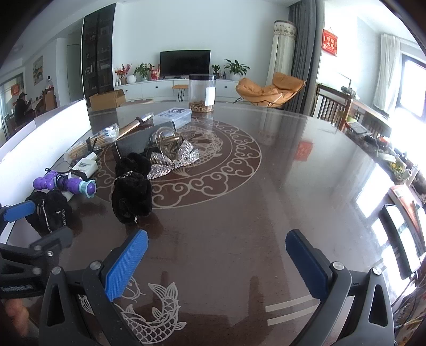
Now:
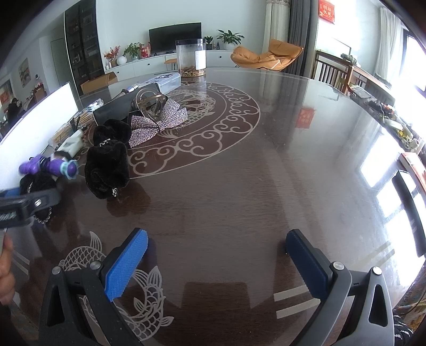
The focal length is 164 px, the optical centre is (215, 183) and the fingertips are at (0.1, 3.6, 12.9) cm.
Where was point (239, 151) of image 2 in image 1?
[242, 193]
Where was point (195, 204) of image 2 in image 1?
[205, 236]
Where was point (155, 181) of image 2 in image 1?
[171, 214]
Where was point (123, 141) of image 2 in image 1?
[143, 175]
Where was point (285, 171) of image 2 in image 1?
[279, 211]
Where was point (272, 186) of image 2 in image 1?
[267, 224]
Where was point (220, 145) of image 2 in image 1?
[226, 187]
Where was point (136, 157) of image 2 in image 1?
[153, 190]
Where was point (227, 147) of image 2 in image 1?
[232, 189]
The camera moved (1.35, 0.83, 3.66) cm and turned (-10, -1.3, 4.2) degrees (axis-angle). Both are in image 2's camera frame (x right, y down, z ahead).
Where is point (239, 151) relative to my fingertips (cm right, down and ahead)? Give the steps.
Match in image 1: (242, 193)
Lens distortion: too large to triangulate
Depth ≈ 17.7 cm
Right of the camera = (x - centre x) · depth / focal length = (239 - 215) · 17.7 / 164 = 2.6 cm
Down from the camera = (y - centre y) · depth / focal length = (151 - 183) · 17.7 / 164 = -3.5 cm
Offset = (right, down, depth) - fingertips = (2.6, -3.5, 17.7) - (0.1, 3.6, 12.9) = (2.5, -7.1, 4.8) cm
Between the fingers? no
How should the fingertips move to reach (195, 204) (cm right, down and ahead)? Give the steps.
Match in image 1: (205, 236)
Lens distortion: small
Corrected for the turn = (205, 236) rotated by (10, 1.3, -4.2) degrees = (212, 206)
Shift in x = 212 - 195 = 17 px
Pixels from centre = 212 - 215 = -3 px
Depth = (focal length · move right - pixels from centre · move ahead) / shift = (164 · 1.35 - (-3) · 3.66) / 17 = (221.4 - (-10.98)) / 17 = 232.38 / 17 = 13.7 cm
Right of the camera = (x - centre x) · depth / focal length = (195 - 215) · 13.7 / 164 = -1.7 cm
Down from the camera = (y - centre y) · depth / focal length = (204 - 183) · 13.7 / 164 = 1.8 cm
Offset = (right, down, depth) - fingertips = (-1.7, 1.8, 13.7) - (0.1, 3.6, 12.9) = (-1.8, -1.8, 0.8) cm
Between the fingers? maybe
